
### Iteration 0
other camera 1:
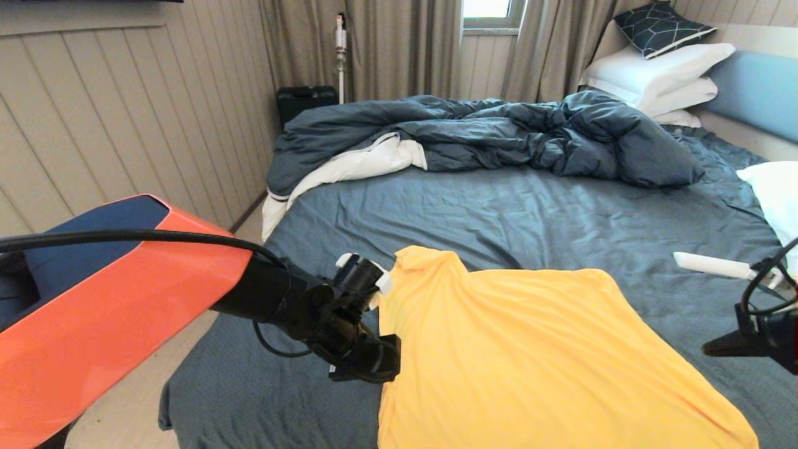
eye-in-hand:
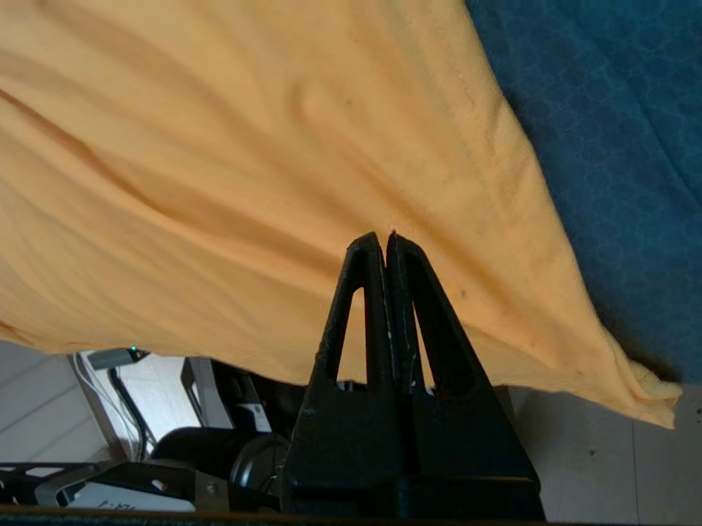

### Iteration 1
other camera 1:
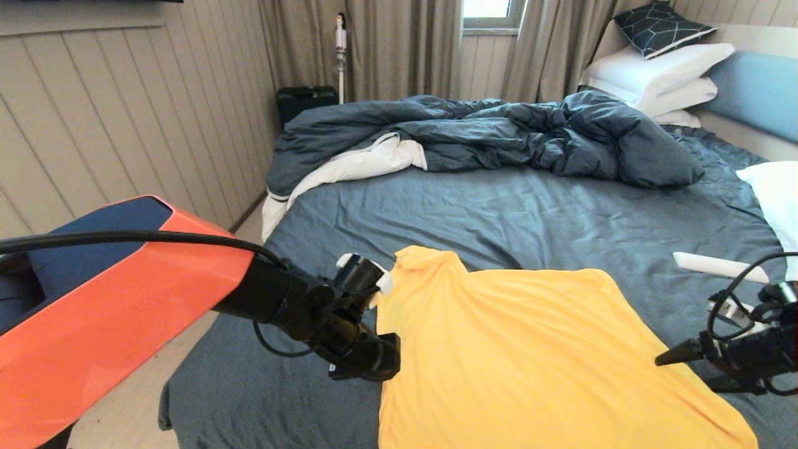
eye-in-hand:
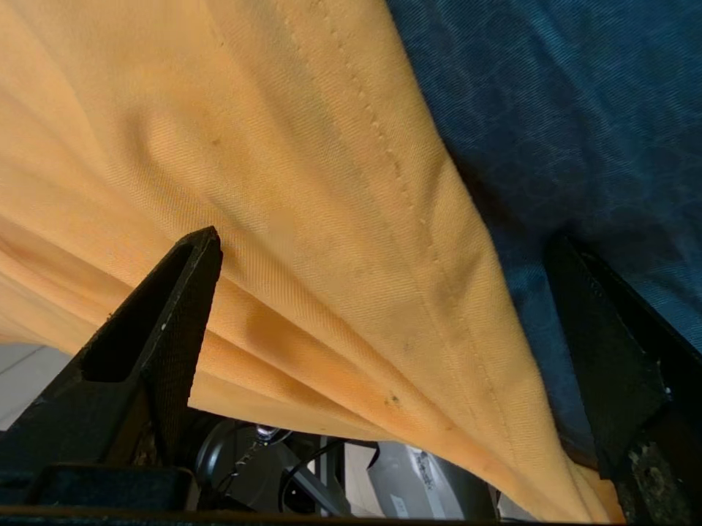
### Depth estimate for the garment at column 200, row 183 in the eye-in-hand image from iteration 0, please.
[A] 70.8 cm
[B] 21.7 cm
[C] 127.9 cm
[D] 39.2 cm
[B]

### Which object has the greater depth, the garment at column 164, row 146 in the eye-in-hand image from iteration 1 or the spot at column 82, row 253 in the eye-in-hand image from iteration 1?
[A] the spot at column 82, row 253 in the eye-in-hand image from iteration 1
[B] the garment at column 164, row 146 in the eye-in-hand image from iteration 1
[A]

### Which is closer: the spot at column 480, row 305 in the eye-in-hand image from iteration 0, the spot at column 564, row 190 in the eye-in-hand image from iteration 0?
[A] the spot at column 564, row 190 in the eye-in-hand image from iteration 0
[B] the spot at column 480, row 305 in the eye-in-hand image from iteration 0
[A]

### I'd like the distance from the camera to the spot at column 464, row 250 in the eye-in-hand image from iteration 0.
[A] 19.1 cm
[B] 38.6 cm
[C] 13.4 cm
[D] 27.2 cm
[A]

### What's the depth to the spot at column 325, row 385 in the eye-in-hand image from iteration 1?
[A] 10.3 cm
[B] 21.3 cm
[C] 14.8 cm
[C]

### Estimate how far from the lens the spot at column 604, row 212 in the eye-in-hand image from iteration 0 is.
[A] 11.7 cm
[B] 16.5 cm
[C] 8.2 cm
[B]

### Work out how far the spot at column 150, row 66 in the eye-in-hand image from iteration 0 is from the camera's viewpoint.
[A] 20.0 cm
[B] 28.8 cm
[A]

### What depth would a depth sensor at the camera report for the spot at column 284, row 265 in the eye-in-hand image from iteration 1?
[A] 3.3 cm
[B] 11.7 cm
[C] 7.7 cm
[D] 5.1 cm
[B]

